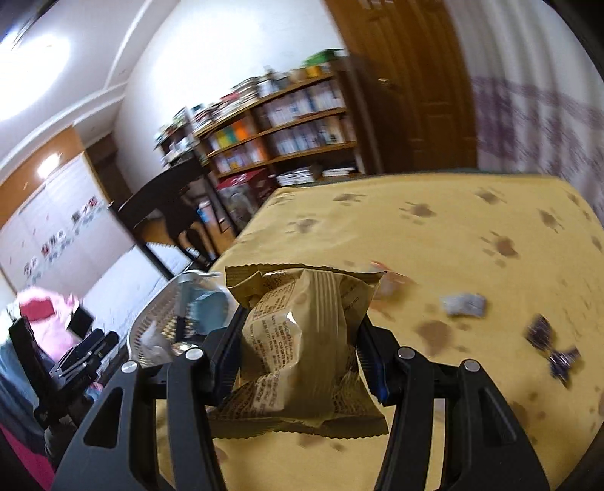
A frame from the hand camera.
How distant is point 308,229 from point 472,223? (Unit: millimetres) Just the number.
295
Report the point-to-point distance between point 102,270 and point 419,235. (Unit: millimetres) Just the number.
4137
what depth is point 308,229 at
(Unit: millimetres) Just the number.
435
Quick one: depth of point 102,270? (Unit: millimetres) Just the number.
2708
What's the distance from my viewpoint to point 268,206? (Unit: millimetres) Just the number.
552
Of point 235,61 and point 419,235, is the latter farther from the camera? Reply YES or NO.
NO.
